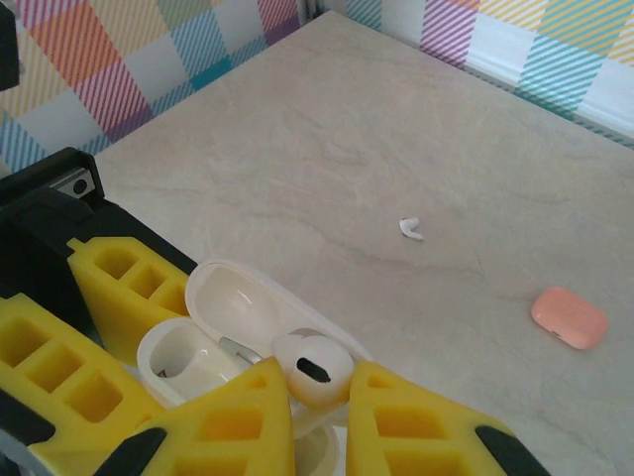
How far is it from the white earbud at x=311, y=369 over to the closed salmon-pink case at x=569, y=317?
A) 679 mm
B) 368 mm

B

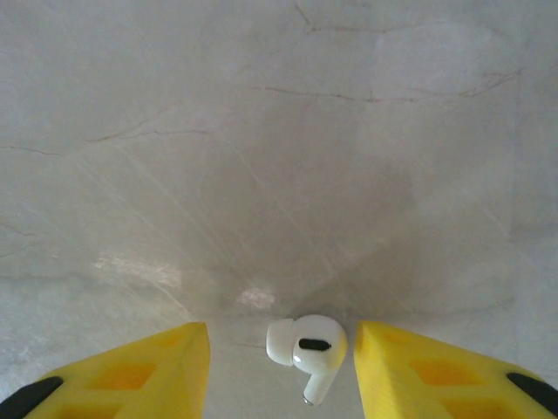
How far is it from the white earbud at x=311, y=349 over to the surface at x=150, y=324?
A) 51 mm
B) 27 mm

A

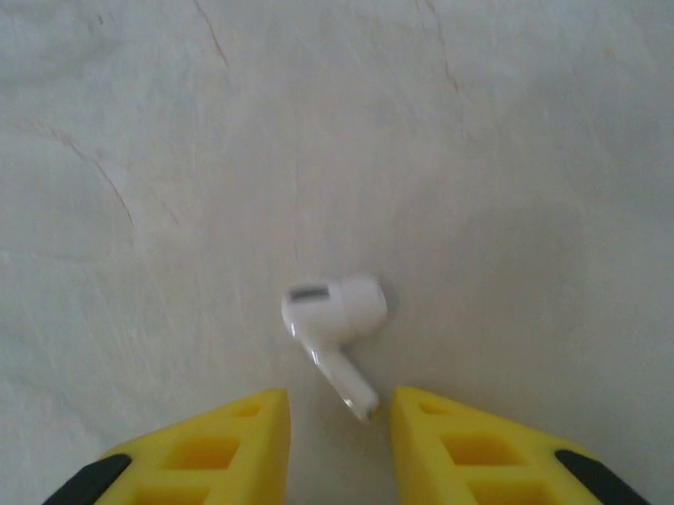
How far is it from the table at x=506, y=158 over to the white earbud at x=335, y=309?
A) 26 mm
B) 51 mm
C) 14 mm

B

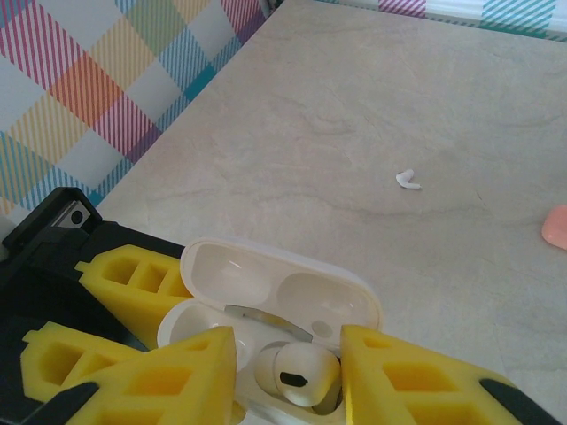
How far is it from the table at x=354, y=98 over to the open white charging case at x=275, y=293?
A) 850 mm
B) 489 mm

B

